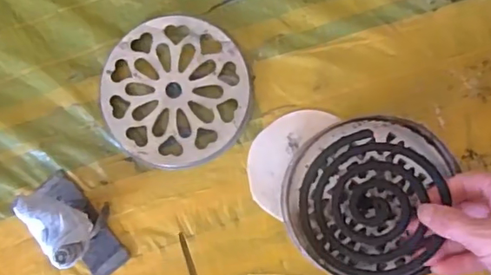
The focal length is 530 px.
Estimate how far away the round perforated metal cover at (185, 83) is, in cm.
49.9
